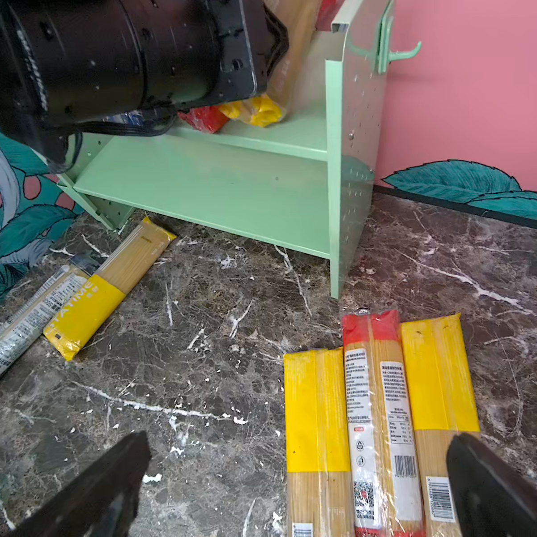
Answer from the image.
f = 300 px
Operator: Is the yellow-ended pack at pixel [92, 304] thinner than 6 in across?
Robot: yes
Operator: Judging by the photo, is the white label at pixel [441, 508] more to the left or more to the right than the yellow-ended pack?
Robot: right
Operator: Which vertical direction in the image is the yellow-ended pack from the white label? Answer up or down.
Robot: up
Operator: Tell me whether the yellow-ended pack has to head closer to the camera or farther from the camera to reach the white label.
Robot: closer
